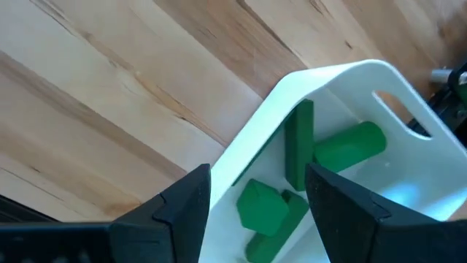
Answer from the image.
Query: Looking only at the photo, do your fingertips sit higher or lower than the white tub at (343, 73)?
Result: lower
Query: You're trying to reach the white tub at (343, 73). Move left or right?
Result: right
